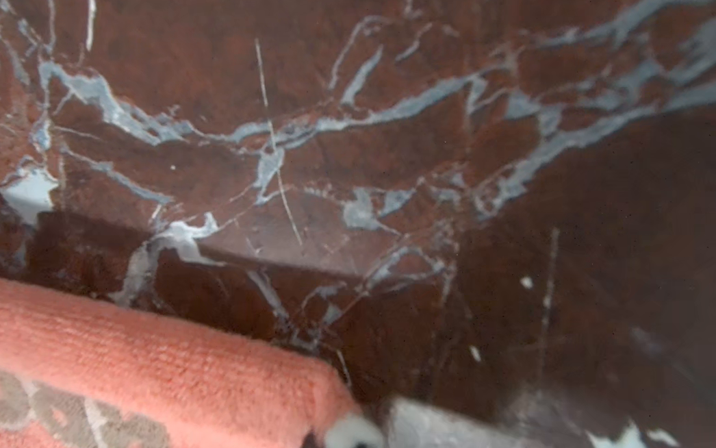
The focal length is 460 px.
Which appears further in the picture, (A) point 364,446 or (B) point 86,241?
(B) point 86,241

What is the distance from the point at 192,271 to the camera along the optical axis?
11.7cm

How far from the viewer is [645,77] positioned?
8.2cm

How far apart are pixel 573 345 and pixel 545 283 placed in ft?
0.044

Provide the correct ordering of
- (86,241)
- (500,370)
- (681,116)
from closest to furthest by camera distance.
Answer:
(681,116)
(500,370)
(86,241)

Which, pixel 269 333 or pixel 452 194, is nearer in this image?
pixel 452 194

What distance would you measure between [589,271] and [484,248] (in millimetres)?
19

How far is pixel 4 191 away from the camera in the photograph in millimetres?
128

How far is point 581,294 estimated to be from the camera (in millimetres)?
95

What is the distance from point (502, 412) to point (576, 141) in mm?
56

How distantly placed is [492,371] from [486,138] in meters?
0.047

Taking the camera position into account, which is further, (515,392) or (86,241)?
(86,241)

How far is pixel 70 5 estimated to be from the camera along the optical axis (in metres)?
0.106

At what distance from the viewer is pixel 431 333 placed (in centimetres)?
10.5

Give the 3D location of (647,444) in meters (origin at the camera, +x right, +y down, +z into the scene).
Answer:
(0.057, 0.041, 0.100)

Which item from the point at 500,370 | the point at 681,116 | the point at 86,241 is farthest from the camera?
the point at 86,241

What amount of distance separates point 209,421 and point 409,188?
0.217 ft

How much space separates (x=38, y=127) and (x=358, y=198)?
3.55 inches

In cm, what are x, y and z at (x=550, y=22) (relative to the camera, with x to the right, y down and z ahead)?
(3.4, -3.4, 8.3)

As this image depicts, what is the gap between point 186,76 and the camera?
103mm

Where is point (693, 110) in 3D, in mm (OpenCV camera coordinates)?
(57, -18, 81)

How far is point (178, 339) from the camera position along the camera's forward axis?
0.352 ft

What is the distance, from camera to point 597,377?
0.322ft
